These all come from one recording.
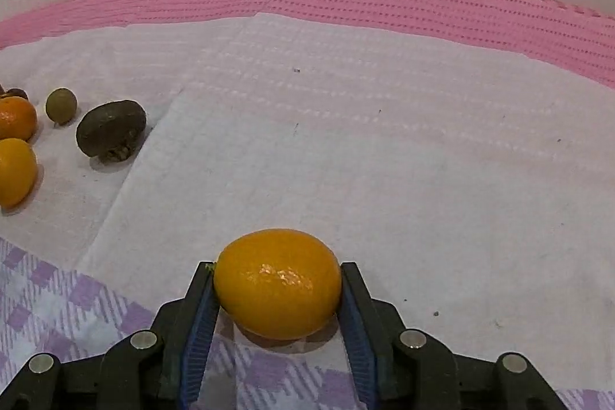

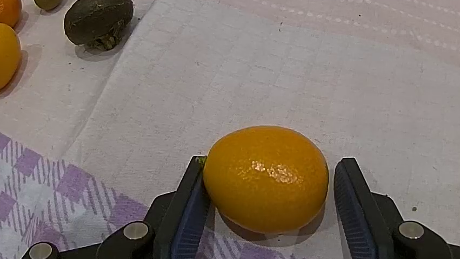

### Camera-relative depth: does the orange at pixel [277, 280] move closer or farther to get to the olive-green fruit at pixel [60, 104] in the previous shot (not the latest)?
Farther.

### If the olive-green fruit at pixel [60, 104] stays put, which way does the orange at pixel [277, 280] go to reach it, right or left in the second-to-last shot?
Left.

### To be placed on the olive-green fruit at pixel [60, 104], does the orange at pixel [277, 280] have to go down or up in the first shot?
Up.

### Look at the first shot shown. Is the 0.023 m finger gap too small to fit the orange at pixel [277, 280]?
Yes.

